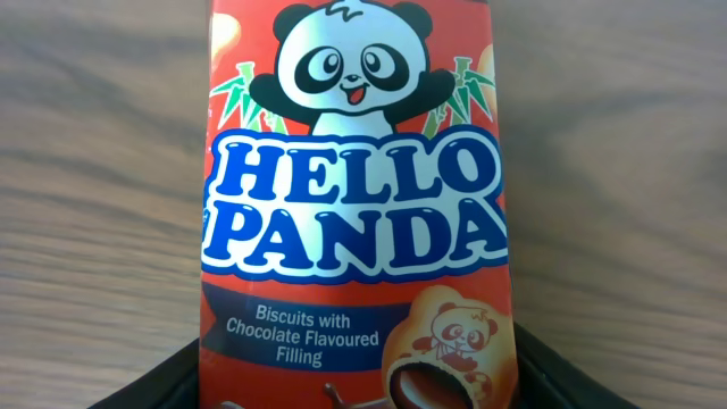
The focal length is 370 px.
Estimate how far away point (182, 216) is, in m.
0.15
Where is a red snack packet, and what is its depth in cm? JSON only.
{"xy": [357, 312], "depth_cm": 6.4}
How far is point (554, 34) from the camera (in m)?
0.17
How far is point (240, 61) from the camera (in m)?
0.07
